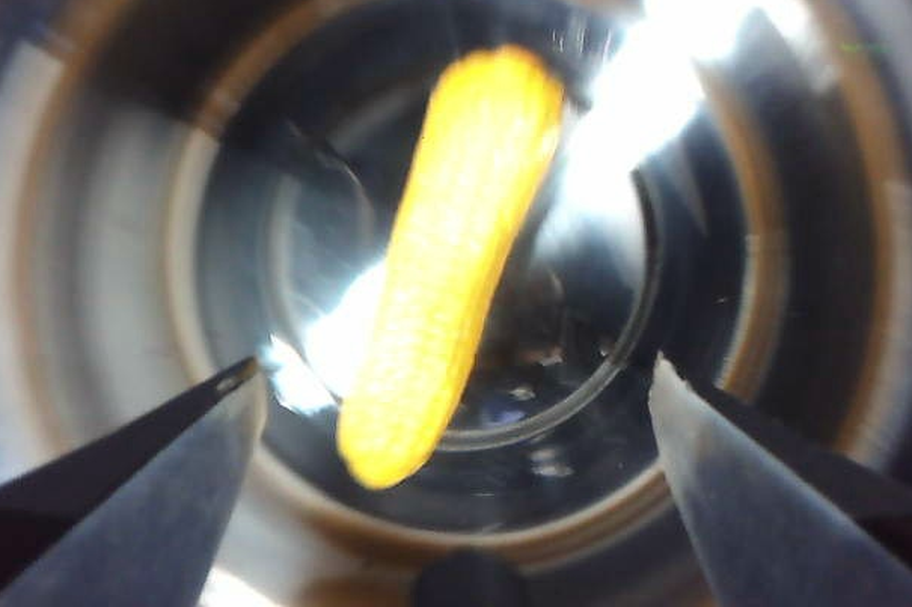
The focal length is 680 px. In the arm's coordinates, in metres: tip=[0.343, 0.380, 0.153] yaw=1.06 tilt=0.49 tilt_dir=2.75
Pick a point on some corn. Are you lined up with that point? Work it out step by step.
Corn: pixel (449, 262)
Spot straight below the gripper: (467, 361)
Error right in the image ≈ -0.004 m
Error up in the image ≈ 0.026 m
Image right, in the arm's axes = (cos(yaw), sin(yaw)) = (cos(1.06), sin(1.06)) = (0.489, 0.872)
Image up, in the arm's axes = (-sin(yaw), cos(yaw)) = (-0.872, 0.489)
Move = error right × image right + error up × image up = -0.004 × (0.489, 0.872) + 0.026 × (-0.872, 0.489) = (-0.025, 0.009) m
Goal = tip + move = (0.343, 0.380) + (-0.025, 0.009) = (0.318, 0.389) m
Length of the move = √((-0.025)² + 0.009²) = 0.027 m
Lined up (within 0.02 m)? 0.027 ≥ 0.02, so no
